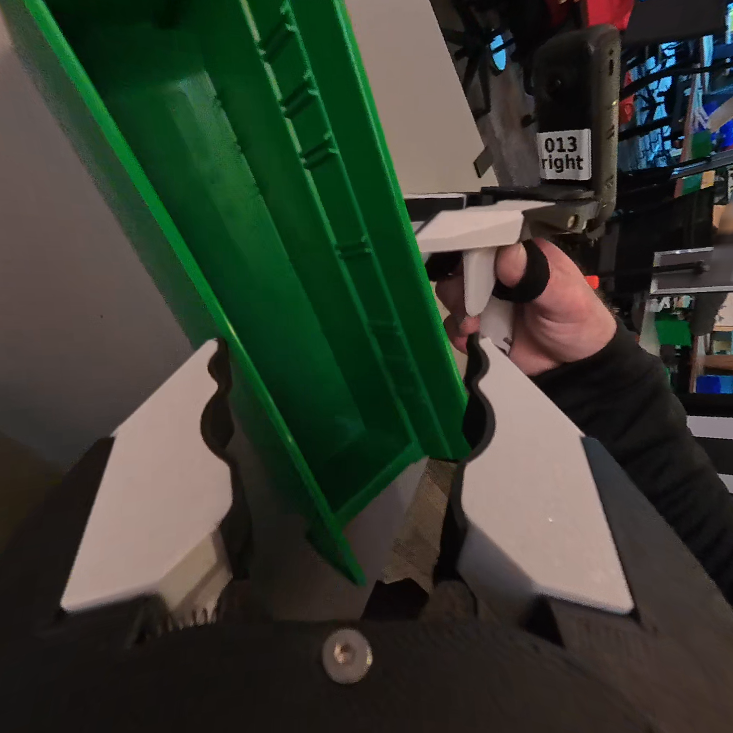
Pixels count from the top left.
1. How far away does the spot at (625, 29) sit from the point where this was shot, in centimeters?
roughly 162cm
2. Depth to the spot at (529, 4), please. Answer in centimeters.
roughly 159cm
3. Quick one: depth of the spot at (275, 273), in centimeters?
roughly 24cm
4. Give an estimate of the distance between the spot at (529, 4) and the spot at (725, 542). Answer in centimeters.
roughly 200cm
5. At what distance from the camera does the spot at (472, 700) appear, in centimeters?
roughly 4cm
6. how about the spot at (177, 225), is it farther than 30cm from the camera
no
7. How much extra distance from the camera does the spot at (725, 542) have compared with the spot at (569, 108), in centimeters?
roughly 6cm
